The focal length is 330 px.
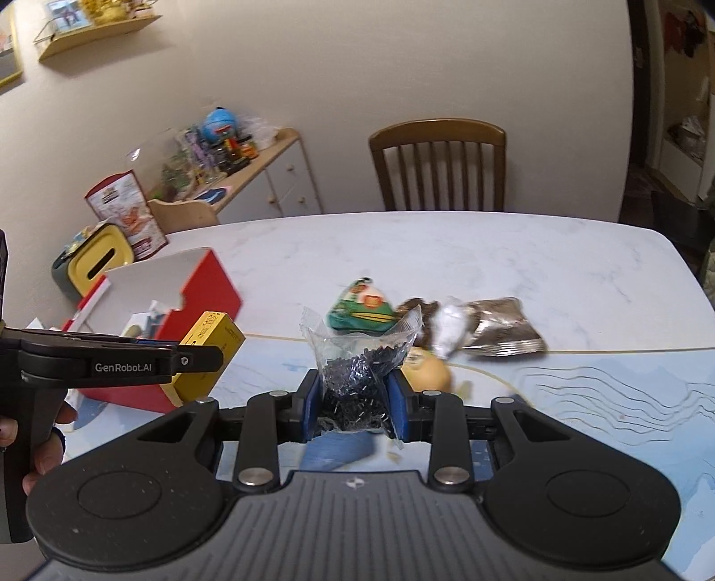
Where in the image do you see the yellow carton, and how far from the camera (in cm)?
[227, 339], 24.3 cm

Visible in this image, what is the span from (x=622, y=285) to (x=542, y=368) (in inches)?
7.87

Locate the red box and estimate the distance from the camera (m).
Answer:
[210,286], 0.423 m

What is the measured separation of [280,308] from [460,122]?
0.825 meters

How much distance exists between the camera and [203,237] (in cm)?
71.9

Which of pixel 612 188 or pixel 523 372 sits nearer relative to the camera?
pixel 523 372

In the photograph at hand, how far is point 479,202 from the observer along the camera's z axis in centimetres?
106.3

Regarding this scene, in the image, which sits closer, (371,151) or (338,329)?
(338,329)

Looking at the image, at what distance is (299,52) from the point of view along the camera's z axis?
0.931 meters

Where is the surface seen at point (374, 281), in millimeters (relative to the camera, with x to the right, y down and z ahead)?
(29, -23, 472)

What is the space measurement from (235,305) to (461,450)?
463mm

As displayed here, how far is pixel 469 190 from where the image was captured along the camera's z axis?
1072mm

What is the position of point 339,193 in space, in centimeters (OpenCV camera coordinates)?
(-5.9, -42.4, 132.0)

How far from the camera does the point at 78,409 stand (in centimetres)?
40.1

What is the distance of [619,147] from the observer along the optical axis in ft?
2.760

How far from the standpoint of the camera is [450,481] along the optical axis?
2.16 inches

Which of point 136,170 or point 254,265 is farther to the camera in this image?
point 136,170

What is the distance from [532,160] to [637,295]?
34.54 inches

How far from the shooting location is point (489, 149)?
94.9 centimetres
